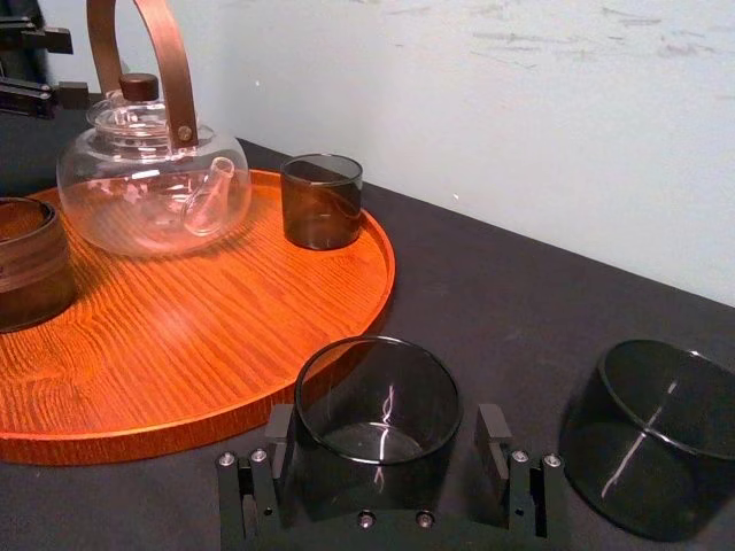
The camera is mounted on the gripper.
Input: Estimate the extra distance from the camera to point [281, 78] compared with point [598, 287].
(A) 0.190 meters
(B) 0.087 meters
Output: (A)
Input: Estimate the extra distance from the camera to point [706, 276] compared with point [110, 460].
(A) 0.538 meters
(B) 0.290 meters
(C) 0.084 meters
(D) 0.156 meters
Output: (D)
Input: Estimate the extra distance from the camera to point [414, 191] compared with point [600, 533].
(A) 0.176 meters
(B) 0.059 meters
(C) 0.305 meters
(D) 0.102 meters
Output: (C)
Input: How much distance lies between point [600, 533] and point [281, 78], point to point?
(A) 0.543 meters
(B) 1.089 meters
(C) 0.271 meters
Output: (A)
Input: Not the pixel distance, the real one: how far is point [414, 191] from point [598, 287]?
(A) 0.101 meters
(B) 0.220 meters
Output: (B)
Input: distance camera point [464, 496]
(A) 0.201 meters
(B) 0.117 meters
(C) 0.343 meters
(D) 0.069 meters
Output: (A)
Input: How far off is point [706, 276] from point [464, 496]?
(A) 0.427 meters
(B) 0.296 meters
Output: (B)
